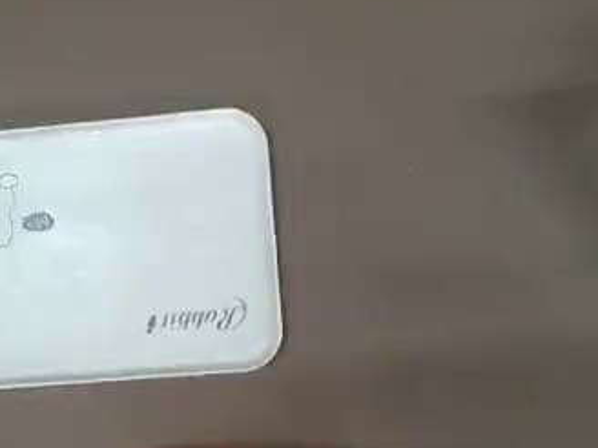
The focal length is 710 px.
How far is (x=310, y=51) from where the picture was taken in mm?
615

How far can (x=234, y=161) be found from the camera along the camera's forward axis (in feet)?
1.989

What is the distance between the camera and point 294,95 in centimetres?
61.3

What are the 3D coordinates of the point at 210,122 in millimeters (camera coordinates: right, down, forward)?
(-76, -85, 607)

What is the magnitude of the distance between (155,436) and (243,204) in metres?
0.215

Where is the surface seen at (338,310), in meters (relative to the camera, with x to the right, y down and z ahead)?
(0.033, 0.074, 0.606)

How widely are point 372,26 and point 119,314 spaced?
0.323 meters

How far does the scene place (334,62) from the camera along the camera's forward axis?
61.6cm

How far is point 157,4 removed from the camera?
2.008ft

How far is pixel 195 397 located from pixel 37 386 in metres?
0.141

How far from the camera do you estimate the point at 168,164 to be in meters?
0.604

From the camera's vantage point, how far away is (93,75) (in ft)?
1.992

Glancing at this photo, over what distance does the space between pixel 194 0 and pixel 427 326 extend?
339mm

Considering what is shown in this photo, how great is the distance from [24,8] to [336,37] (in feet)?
0.877

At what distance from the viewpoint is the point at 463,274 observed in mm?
612

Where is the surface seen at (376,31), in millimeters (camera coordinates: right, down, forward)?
(62, -158, 618)

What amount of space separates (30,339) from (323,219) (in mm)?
276

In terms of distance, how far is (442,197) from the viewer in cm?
61.4
